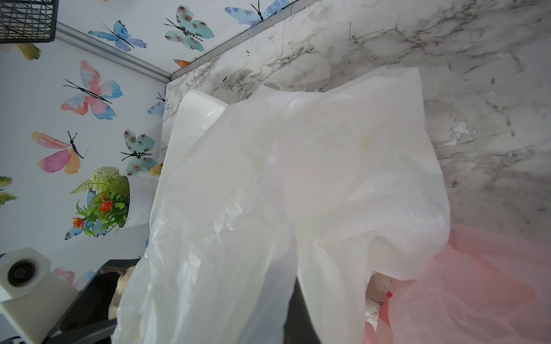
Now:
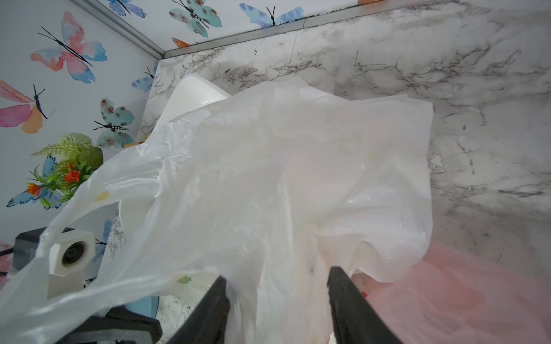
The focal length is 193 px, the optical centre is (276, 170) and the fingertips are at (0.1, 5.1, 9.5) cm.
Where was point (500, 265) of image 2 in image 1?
out of view
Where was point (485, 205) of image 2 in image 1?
[536, 172]
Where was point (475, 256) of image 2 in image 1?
[523, 238]
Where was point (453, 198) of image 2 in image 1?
[489, 170]
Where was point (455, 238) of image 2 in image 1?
[499, 219]
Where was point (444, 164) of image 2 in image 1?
[472, 130]
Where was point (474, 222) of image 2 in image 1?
[522, 196]
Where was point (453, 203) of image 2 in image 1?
[490, 176]
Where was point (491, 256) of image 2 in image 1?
[548, 236]
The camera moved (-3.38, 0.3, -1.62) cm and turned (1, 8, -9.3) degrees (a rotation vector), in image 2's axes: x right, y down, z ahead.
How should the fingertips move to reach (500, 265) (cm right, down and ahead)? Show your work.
Match in image 1: out of view, so can't triangulate
Depth ≈ 19.5 cm
Right of the camera ≈ 22.7 cm
Down from the camera ≈ 9.0 cm
Offset = (right, down, depth) - fingertips = (22.7, 9.0, 19.5) - (0.1, 5.1, 9.5) = (22.6, 3.9, 10.0) cm
Between the fingers? no
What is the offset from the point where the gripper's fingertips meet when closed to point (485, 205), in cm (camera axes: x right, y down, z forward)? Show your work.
Match in image 1: (536, 172)
Lens distortion: small
With the camera's turn undone = (536, 172) rotated by (-1, -8, 9.3) degrees = (469, 209)
Shift in x = 469 - 485 = -16 px
Pixels from centre = 469 - 276 = 193 px
Depth = (focal length × move right - pixels from centre × move ahead) / shift = (193 × (-3.38) - 193 × (-1.62)) / (-16) = (-652.34 - (-312.66)) / (-16) = -339.68 / (-16) = 21.2 cm
Right of the camera ≈ 23.1 cm
Down from the camera ≈ 3.6 cm
Offset = (right, down, depth) - fingertips = (23.1, 3.6, 21.2) - (0.1, 5.1, 9.5) = (23.0, -1.5, 11.7) cm
Between the fingers? no
